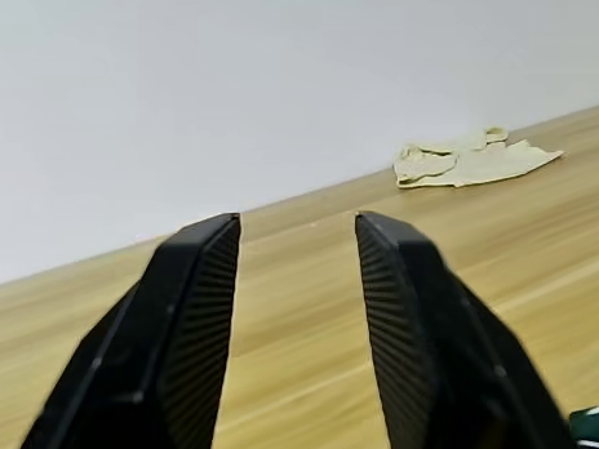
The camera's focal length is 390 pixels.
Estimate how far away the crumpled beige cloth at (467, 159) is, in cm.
59.3
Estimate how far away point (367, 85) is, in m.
0.63
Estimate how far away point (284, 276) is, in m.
0.40
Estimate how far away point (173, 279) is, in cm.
6.5
